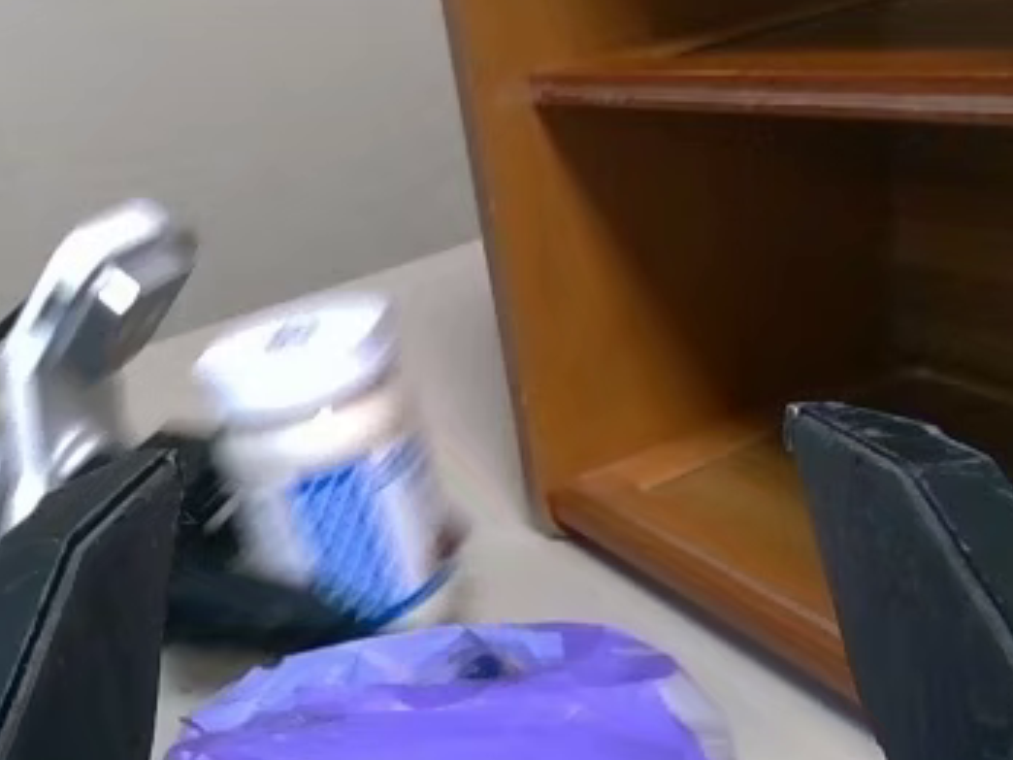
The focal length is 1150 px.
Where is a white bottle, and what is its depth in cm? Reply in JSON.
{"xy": [327, 464], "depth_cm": 31.5}
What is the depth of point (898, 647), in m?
0.09
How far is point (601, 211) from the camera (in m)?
0.38
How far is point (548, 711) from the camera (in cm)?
21.9
